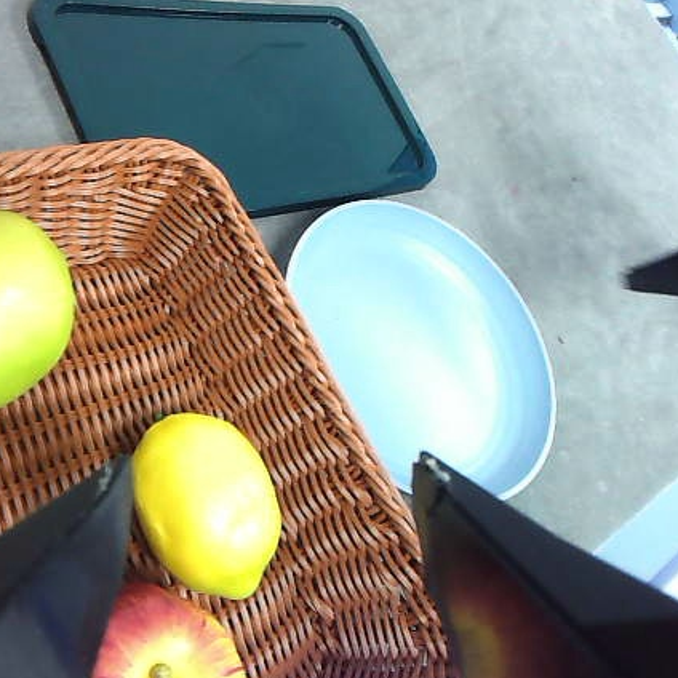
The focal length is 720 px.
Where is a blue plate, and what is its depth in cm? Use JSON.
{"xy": [430, 342], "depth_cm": 47.5}
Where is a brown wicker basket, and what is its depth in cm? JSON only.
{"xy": [189, 322], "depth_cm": 37.3}
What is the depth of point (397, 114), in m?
0.56
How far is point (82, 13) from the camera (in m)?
0.45
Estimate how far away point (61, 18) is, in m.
0.44
